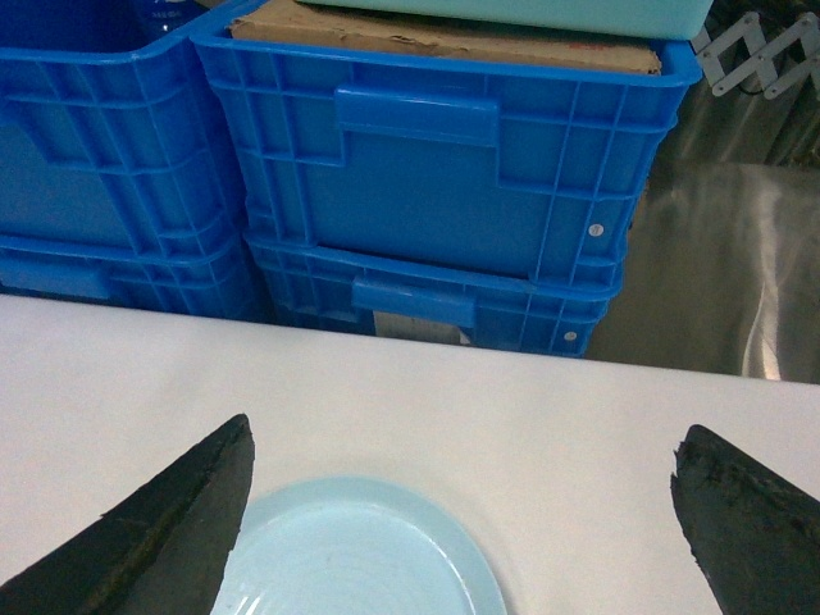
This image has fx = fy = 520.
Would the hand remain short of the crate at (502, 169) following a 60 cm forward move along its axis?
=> nope
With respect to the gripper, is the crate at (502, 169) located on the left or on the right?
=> Right, judging by the image.
